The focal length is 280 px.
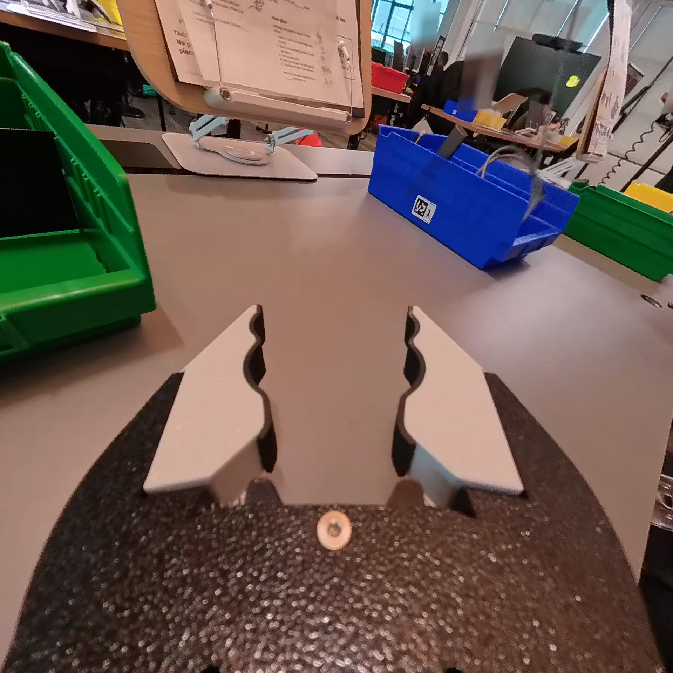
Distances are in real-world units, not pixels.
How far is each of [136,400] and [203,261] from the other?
0.15 metres

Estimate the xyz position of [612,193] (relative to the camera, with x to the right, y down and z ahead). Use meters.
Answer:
(0.729, -0.377, 0.746)

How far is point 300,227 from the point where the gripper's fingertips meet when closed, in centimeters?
25.8

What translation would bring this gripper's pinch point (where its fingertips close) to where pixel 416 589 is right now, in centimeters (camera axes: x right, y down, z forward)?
(1.2, 5.3, -10.9)

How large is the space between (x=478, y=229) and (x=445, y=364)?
1.247 ft

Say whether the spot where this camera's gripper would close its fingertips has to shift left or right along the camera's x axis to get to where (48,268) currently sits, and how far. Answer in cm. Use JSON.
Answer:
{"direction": "left", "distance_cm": 21.9}

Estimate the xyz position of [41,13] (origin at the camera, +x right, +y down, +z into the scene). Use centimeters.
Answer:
(-102.7, -112.6, 98.3)

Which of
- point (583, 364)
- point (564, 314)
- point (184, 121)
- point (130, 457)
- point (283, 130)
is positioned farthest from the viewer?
point (184, 121)

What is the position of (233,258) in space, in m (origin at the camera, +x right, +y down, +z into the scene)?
(-0.105, -0.080, 0.289)

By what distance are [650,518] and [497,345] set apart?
16.3cm

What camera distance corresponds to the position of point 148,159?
0.39 metres

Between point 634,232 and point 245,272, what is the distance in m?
0.82

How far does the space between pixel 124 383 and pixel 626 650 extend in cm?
21.8

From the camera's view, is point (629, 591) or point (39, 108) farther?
point (39, 108)

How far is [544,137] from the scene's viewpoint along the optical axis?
12.274 ft

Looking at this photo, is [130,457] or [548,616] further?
[130,457]

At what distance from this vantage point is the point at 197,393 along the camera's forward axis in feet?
0.27

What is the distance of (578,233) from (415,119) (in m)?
3.48

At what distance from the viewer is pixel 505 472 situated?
0.207ft

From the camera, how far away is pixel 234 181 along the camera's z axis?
41.7cm

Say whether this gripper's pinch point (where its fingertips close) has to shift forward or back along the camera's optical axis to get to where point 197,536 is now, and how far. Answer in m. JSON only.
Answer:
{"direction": "back", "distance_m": 0.104}

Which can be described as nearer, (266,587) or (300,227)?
(266,587)

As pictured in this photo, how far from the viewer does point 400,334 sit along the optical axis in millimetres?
272

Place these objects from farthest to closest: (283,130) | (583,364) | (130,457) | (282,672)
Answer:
(283,130), (583,364), (130,457), (282,672)

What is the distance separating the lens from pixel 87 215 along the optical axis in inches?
8.36

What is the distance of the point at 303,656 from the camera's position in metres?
0.04

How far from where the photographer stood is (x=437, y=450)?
0.222 ft
